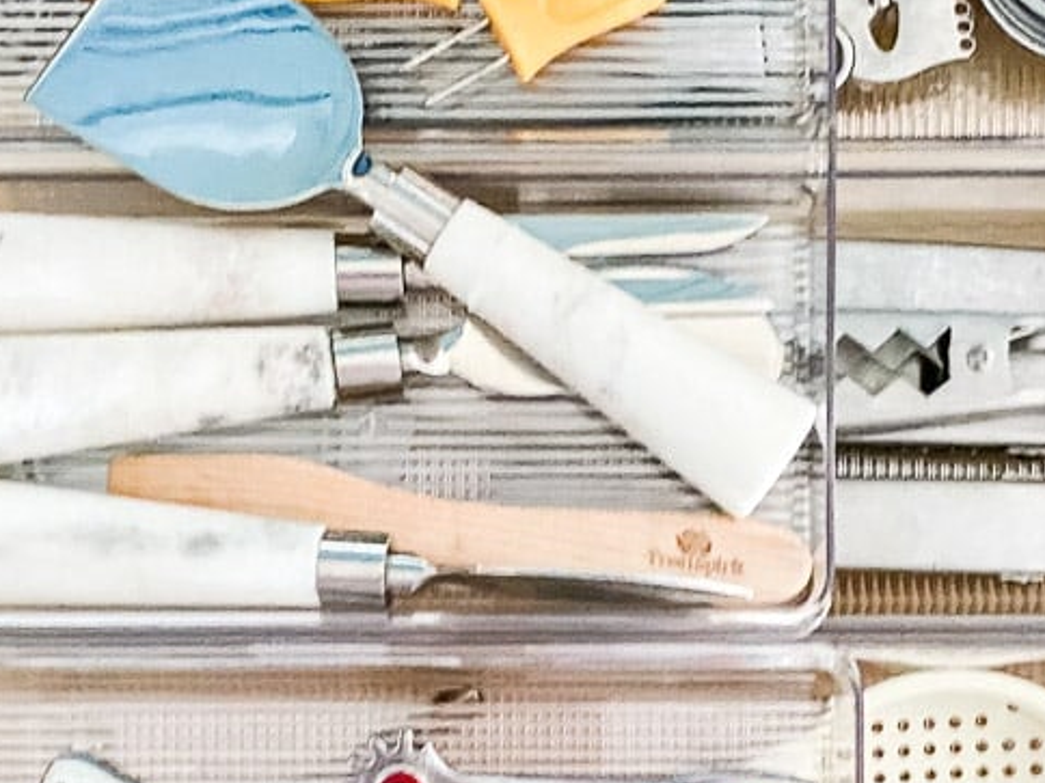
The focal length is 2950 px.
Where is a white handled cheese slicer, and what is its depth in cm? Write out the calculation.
Position in the image: (301, 136)
Edge pixels: (89, 9), (786, 469)
Size in pixels = √((786 - 89)² + (469 - 9)²) = 835 px
Actual size ≈ 19.5 cm
Depth = focal length × actual size / size in pixels = 2950 × 19.5 / 835 = 68.9 cm
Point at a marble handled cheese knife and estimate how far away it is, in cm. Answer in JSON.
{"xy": [208, 382], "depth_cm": 69.1}
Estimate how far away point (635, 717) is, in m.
0.71
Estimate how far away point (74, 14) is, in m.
0.70
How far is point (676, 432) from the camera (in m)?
0.69
